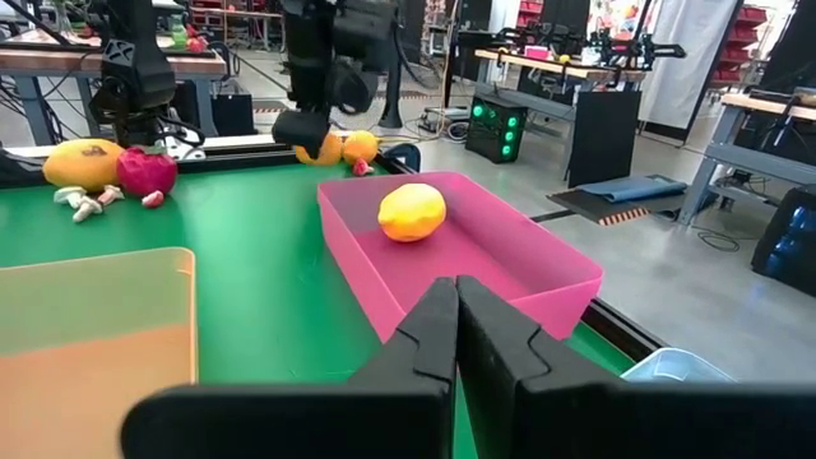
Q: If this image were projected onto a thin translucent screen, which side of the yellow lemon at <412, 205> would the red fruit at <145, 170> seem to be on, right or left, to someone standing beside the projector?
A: Left
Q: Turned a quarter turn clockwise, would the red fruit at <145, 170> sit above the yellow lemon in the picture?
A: Yes
